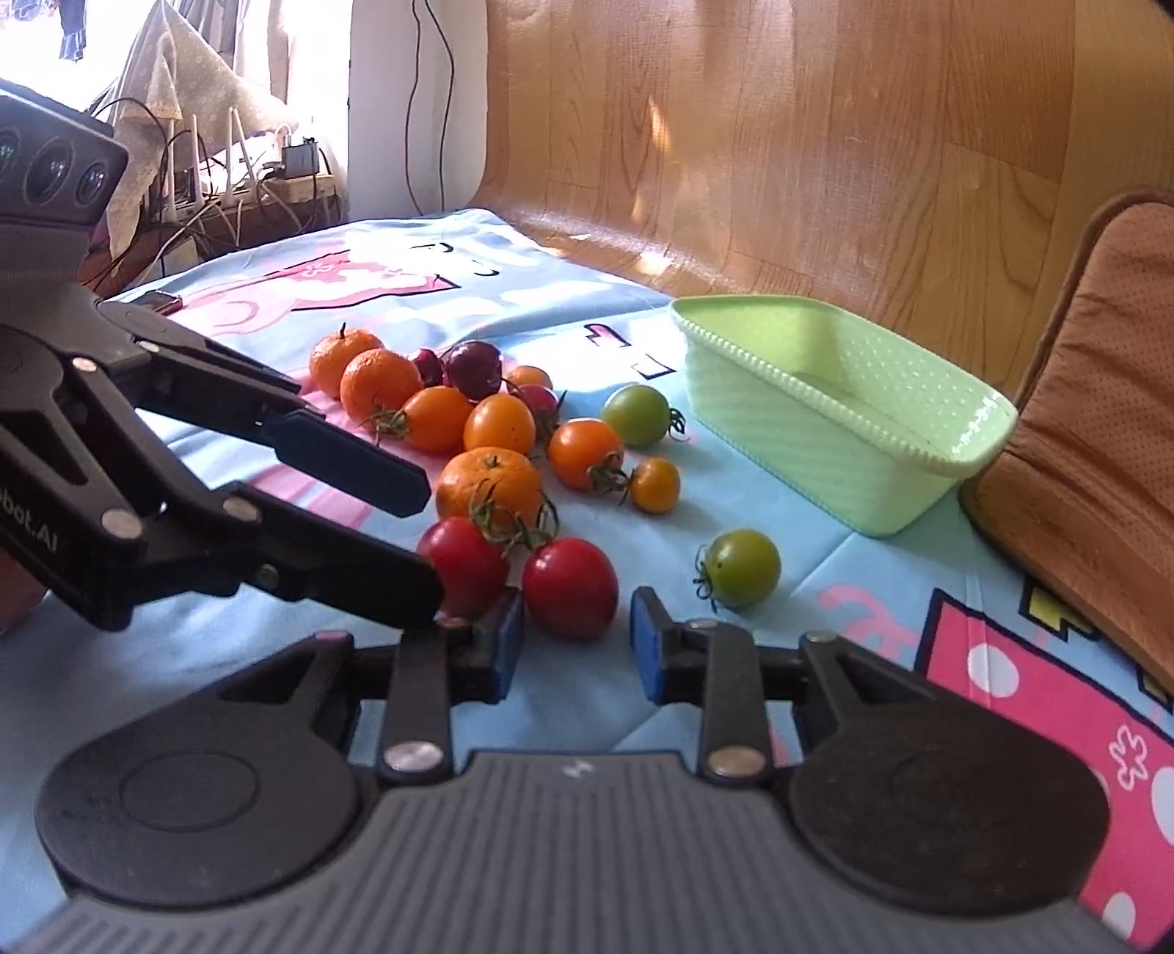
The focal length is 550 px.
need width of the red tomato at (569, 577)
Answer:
2.6 cm
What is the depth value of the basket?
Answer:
34.1 cm
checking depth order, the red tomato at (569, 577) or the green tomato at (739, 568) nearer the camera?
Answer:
The red tomato
